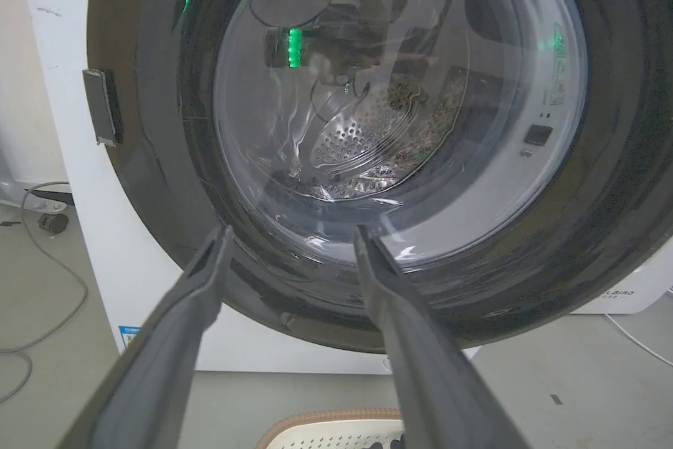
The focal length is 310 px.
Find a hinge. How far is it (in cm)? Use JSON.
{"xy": [101, 106], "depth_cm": 24.5}
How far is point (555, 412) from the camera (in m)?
0.559
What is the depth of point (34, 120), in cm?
79.7
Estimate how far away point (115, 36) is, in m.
0.228
